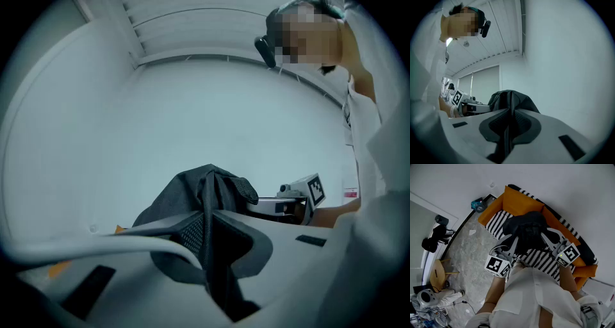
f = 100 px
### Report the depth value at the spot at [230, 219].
83 mm from the camera.

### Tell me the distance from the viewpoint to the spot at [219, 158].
Depth: 685 mm.

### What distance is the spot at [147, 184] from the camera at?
It's about 653 mm away.

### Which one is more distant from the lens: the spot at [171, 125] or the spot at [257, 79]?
The spot at [257, 79] is more distant.

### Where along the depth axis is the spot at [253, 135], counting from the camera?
The depth is 722 mm.

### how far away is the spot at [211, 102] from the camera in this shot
The spot at [211, 102] sits about 805 mm away.

